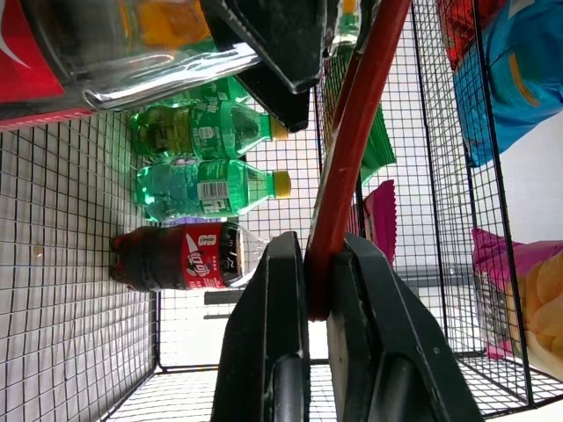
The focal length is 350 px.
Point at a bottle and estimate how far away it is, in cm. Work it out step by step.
Position in the image: (220, 188)
Opposite edges: (135, 194), (289, 184)
Size in pixels = √((289 - 135)² + (194 - 184)²) = 154 px
True size ≈ 16.0 cm
Distance = focal length · true size / size in pixels = 350 · 16.0 / 154 = 36.4 cm
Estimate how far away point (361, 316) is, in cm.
6.6
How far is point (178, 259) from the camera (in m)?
0.295
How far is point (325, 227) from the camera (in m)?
0.080
